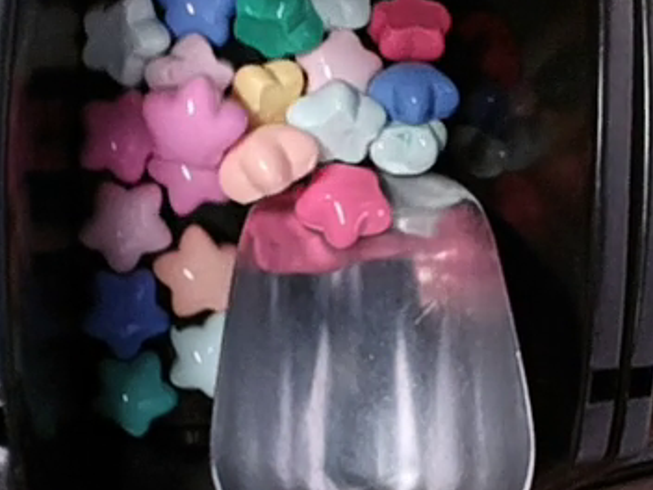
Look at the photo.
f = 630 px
pixel column 221, row 485 observed depth: 4.0 in
pixel column 253, row 179 depth (from camera): 5.7 in
camera proximity pixel column 101, row 4 vs pixel column 626, row 450: pixel column 626, row 450
pixel column 62, row 49 depth: 4.7 in
pixel column 323, row 292 camera depth: 5.1 in
pixel column 357, row 264 z distance from camera: 5.2 in
